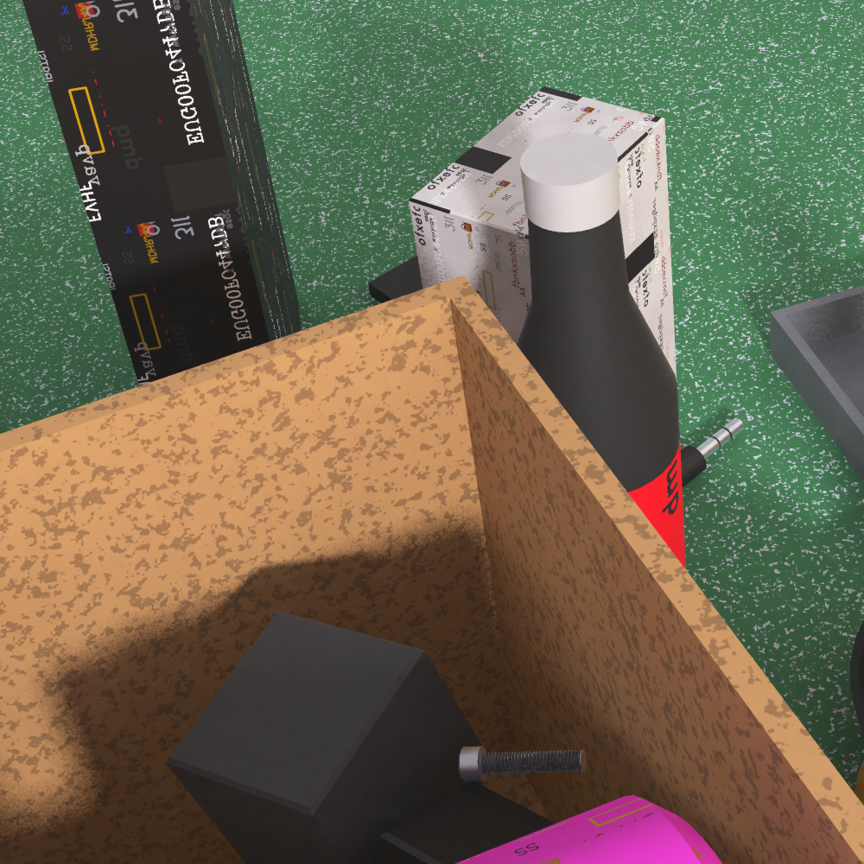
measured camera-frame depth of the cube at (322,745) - 47 centimetres
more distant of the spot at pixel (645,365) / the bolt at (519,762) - The spot at pixel (645,365)
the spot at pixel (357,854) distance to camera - 47 centimetres
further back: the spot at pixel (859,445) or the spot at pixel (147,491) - The spot at pixel (859,445)
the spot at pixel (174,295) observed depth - 66 centimetres
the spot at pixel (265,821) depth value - 48 centimetres
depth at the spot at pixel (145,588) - 54 centimetres
